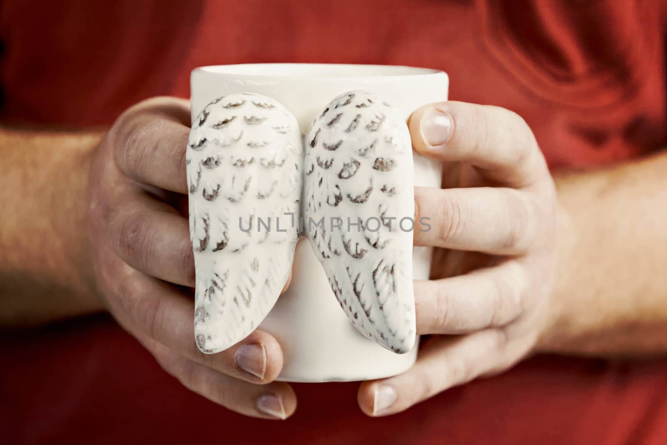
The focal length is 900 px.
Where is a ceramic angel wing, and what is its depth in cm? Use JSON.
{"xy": [364, 213], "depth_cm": 26.2}
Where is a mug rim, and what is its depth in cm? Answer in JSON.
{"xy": [316, 71], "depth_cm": 34.6}
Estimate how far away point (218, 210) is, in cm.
26.4
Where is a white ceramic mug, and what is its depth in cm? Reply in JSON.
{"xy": [310, 287], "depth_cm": 29.9}
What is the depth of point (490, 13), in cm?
44.2
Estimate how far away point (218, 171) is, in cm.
26.3
